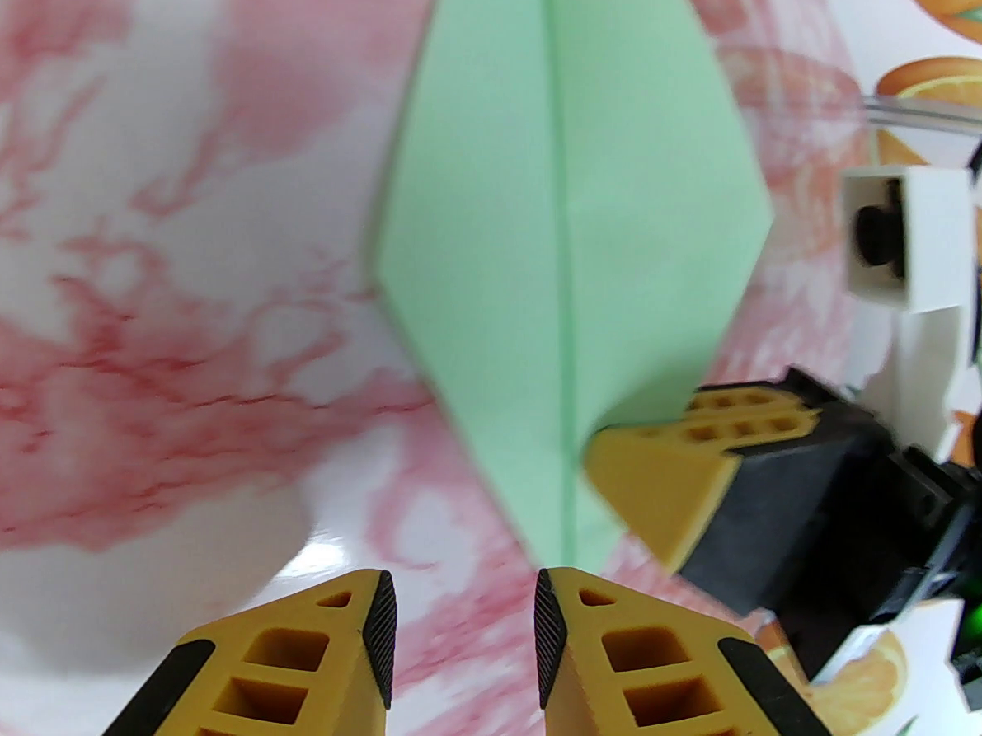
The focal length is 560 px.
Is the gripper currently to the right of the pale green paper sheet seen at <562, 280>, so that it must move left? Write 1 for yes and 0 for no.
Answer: 0
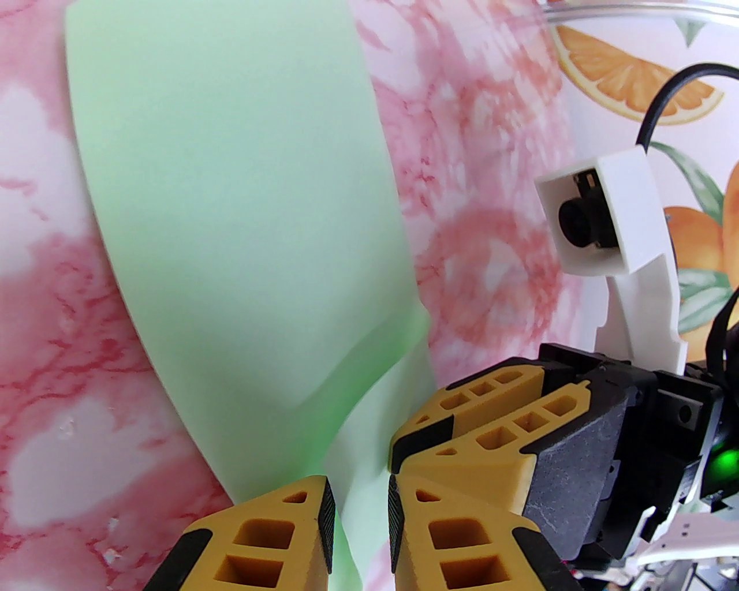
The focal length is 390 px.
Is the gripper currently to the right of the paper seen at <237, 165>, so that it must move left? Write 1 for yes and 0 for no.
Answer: 1
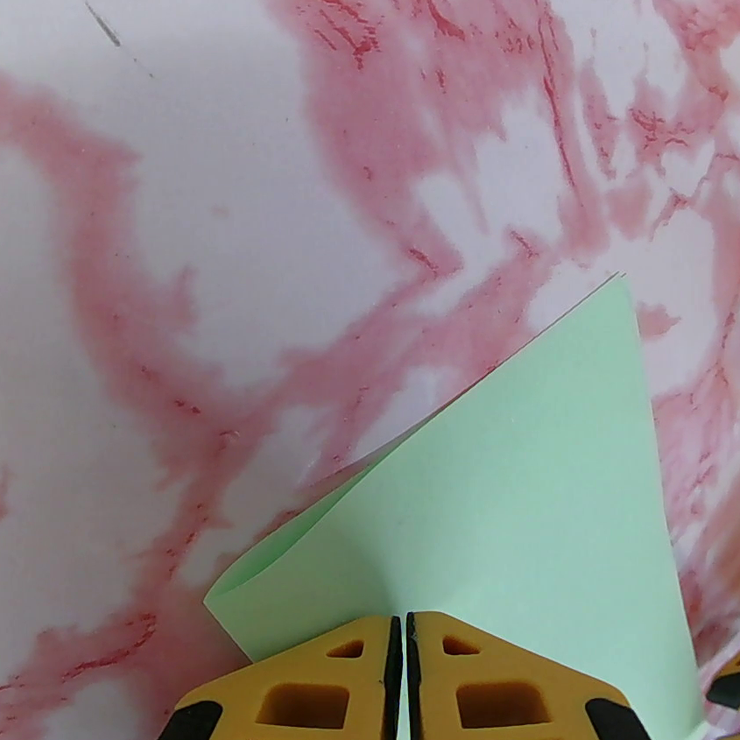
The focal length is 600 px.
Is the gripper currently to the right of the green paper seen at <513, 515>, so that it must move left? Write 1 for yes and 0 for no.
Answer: 0
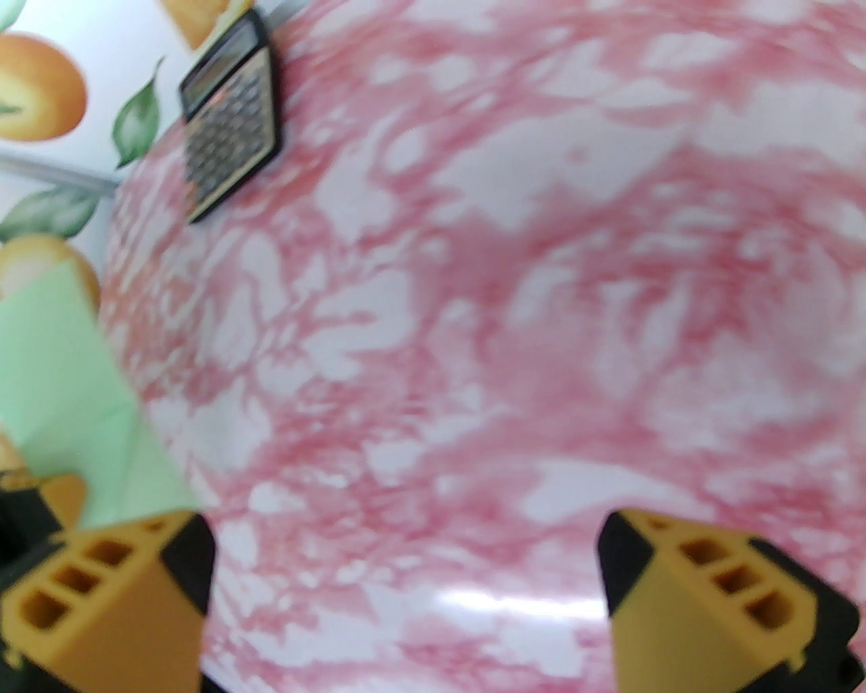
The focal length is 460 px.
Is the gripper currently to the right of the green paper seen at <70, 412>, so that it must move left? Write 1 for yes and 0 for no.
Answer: 1
